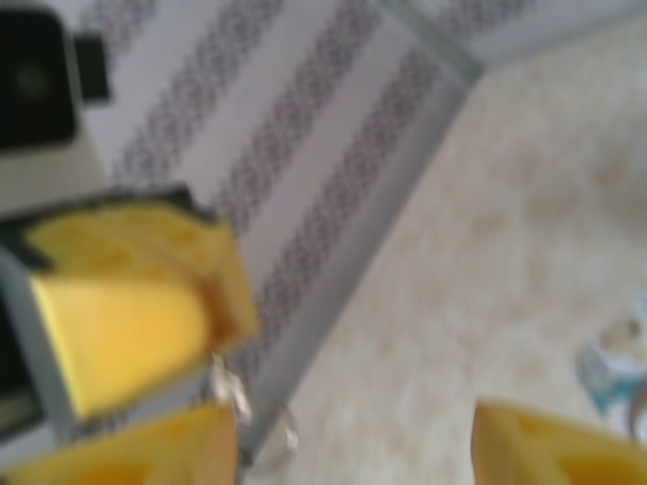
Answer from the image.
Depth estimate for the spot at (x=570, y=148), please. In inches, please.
19.5 inches

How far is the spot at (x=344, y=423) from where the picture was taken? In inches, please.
22.8 inches

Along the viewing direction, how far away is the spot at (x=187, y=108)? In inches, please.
28.7 inches

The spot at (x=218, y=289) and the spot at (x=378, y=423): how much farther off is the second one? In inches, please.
16.1 inches

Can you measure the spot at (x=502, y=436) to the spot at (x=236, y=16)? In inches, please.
30.2 inches

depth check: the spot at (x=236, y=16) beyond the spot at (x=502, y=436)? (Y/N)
Y

